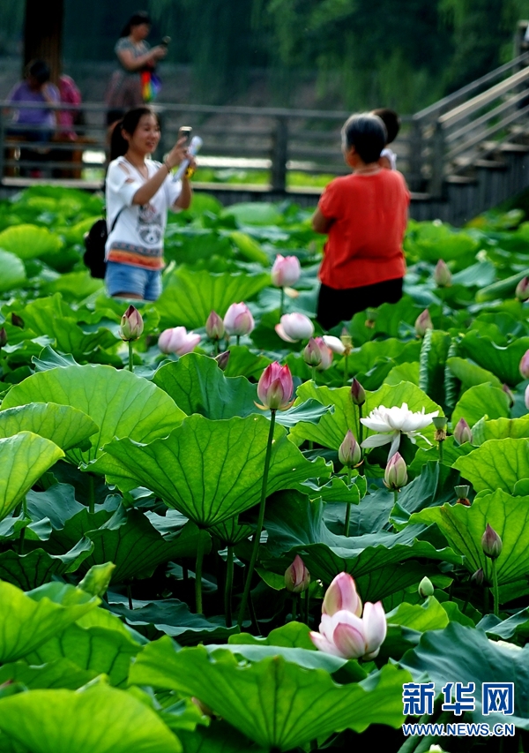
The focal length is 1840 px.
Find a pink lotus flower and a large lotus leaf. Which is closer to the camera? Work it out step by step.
Pink lotus flower: at (352, 633), depth ≈ 341.0 cm
Large lotus leaf: at (210, 466), depth ≈ 397.5 cm
Depths: 341.0 < 397.5
Closer to the camera: pink lotus flower
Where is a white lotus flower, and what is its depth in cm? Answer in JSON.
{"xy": [396, 425], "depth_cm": 454.7}
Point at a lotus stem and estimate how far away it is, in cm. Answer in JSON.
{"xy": [259, 521], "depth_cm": 392.0}
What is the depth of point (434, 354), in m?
6.021
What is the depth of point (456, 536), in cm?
409.7
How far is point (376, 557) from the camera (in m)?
3.947
